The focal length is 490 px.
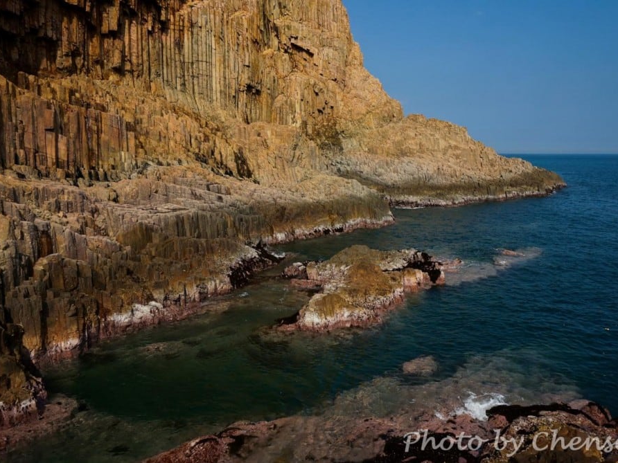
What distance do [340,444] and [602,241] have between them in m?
50.3

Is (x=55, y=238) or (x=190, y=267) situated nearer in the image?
(x=55, y=238)

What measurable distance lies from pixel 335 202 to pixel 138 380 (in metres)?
41.1

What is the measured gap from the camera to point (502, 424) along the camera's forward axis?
18871 mm

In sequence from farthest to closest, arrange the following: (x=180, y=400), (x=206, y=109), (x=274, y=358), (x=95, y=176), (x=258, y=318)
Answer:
(x=206, y=109) > (x=95, y=176) > (x=258, y=318) > (x=274, y=358) > (x=180, y=400)

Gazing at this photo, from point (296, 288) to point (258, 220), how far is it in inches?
528

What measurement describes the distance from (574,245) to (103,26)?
59768 millimetres

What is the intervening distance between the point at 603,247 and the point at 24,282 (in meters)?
54.0

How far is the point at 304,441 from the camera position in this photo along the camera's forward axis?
1839 cm

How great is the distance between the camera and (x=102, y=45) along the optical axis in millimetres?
58266

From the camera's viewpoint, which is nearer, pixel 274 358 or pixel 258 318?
pixel 274 358

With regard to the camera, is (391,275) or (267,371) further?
(391,275)

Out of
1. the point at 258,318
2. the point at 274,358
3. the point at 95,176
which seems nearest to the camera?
the point at 274,358

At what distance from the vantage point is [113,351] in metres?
26.5

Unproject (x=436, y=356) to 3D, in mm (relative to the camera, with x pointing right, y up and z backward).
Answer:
(6812, -6718, -25805)

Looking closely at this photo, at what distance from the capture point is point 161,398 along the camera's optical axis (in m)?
22.0

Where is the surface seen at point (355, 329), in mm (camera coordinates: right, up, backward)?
(2847, -5935, -29411)

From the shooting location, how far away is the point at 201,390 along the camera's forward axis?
22.7 m

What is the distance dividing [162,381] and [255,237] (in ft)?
82.0

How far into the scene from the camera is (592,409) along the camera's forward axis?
19502 mm

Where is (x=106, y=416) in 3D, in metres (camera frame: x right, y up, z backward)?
(-8.48, -7.78, -20.61)

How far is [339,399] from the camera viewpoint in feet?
70.7

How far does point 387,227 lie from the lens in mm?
64151
